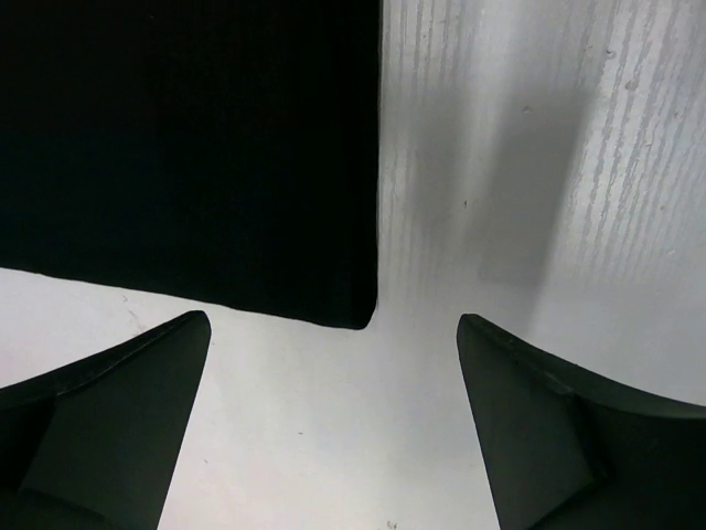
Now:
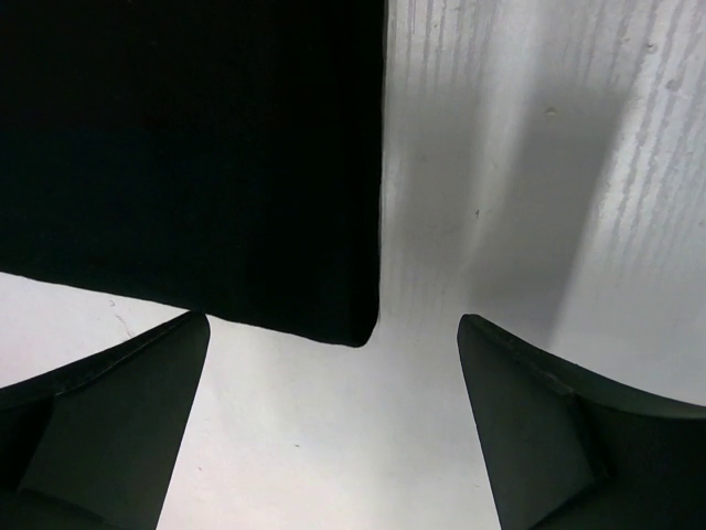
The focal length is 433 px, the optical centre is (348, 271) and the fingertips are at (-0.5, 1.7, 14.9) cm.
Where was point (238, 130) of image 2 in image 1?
[249, 132]
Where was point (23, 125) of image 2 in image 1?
[46, 129]
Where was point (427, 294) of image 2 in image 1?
[421, 280]
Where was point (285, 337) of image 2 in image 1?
[290, 323]
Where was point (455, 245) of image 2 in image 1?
[445, 234]
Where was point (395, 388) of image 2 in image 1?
[394, 372]
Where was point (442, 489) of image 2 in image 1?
[440, 476]
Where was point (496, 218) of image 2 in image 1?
[482, 207]
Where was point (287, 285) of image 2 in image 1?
[292, 273]
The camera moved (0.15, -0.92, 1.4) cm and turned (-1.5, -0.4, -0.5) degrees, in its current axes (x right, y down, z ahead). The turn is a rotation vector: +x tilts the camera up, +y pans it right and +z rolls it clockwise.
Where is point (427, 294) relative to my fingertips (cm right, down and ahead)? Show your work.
Same point in image 1: (421, 280)
Lens distortion: small
Without the rotation = (421, 280) rotated by (1.5, 0.4, 0.5) degrees = (424, 269)
Disparity in y = 269 - 294 = -25 px
Pixels from centre = 269 - 271 = -2 px
Depth = (focal length × move down - pixels from centre × move ahead) / disparity = (433 × (-0.92) - (-2) × 1.4) / (-25) = (-398.36 - (-2.8)) / (-25) = -395.56 / (-25) = 15.8 cm
Right of the camera = (x - centre x) × depth / focal length = (427 - 348) × 15.8 / 433 = 2.9 cm
Down from the camera = (y - centre y) × depth / focal length = (294 - 271) × 15.8 / 433 = 0.8 cm
From the fingertips = (right, down, depth) - fingertips = (2.9, 0.8, 15.8) - (-0.5, 1.7, 14.9) = (3.4, -0.9, 0.9) cm
Is that point where the fingertips would close? maybe
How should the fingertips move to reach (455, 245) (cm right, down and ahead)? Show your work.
Same point in image 1: (445, 234)
Lens distortion: small
Without the rotation = (445, 234) rotated by (1.5, 0.4, 0.5) degrees = (449, 223)
Disparity in y = 223 - 245 = -22 px
Pixels from centre = 223 - 271 = -48 px
Depth = (focal length × move down - pixels from centre × move ahead) / disparity = (433 × (-0.92) - (-48) × 1.4) / (-22) = (-398.36 - (-67.2)) / (-22) = -331.16 / (-22) = 15.1 cm
Right of the camera = (x - centre x) × depth / focal length = (455 - 348) × 15.1 / 433 = 3.7 cm
Down from the camera = (y - centre y) × depth / focal length = (245 - 271) × 15.1 / 433 = -0.9 cm
From the fingertips = (right, down, depth) - fingertips = (3.7, -0.9, 15.1) - (-0.5, 1.7, 14.9) = (4.2, -2.6, 0.2) cm
Is that point where the fingertips would close? no
